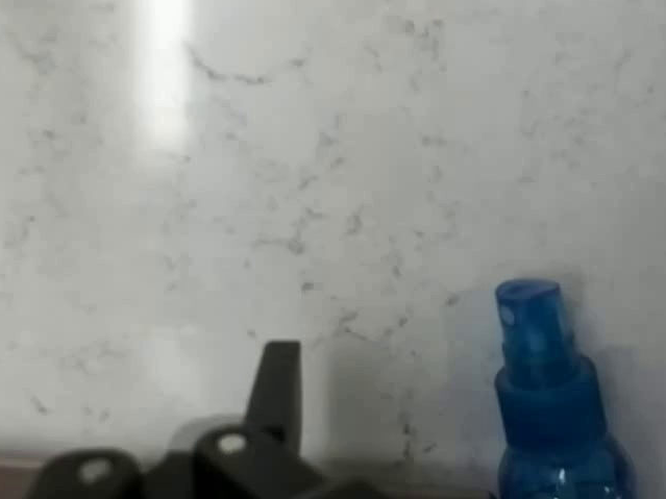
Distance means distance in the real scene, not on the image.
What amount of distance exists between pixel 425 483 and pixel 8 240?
0.397 feet

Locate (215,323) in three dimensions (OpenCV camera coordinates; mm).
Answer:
(-29, 18, 190)

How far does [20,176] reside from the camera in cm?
18.3

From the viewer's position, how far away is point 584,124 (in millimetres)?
169

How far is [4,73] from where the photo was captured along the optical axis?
176 millimetres

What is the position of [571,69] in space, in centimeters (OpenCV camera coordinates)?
(5.2, -3.9, 16.6)

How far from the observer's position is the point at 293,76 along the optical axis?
171 mm

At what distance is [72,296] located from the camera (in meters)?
0.190

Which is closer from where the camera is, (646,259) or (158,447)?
(646,259)

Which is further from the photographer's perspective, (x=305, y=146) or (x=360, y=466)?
(x=360, y=466)

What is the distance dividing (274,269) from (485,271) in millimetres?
50

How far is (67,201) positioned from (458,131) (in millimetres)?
93

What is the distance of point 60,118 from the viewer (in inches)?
7.01

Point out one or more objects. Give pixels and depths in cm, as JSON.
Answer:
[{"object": "white counter", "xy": [313, 169], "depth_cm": 17.7}, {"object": "blue bottle", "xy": [563, 449], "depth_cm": 16.9}]

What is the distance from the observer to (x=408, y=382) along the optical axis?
190 mm

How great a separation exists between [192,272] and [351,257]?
3.9cm

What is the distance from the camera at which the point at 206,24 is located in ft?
0.556
